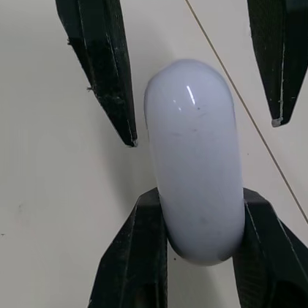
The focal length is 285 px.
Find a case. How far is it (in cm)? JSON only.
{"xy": [194, 165], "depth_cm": 6.5}
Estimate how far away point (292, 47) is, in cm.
7.9
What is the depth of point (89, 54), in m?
0.08
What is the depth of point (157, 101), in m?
0.07
